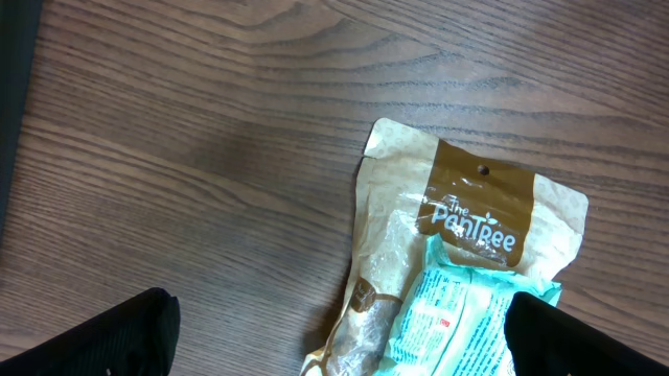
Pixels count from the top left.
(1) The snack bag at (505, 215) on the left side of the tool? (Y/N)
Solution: N
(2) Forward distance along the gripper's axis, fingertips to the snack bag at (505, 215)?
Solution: 11.1 cm in the pointing direction.
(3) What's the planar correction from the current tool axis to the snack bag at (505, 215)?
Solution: Move the gripper 10.6 cm to the right and 3.5 cm down.
